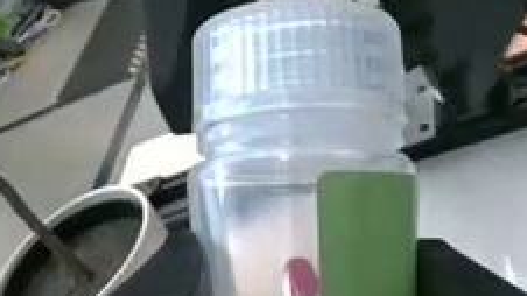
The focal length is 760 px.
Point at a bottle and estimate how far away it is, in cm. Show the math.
Pixel: (304, 178)
Edges: (201, 241), (413, 231)
Size in the image = √((413 − 201)² + (241 − 231)²) = 212 px
Actual size ≈ 2.9 cm
Depth = focal length × actual size ÷ size in the image = 760 × 2.9 ÷ 212 = 10.4 cm
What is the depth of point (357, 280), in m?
0.10
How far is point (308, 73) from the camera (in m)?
0.10
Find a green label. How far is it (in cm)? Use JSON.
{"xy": [364, 201], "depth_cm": 10.1}
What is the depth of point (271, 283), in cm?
10.1
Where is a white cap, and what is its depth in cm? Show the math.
Pixel: (287, 52)
Edges: (194, 65), (402, 57)
Size in the image = √((402 − 194)² + (65 − 57)²) = 208 px
Actual size ≈ 3.1 cm
Depth = focal length × actual size ÷ size in the image = 760 × 3.1 ÷ 208 = 11.3 cm
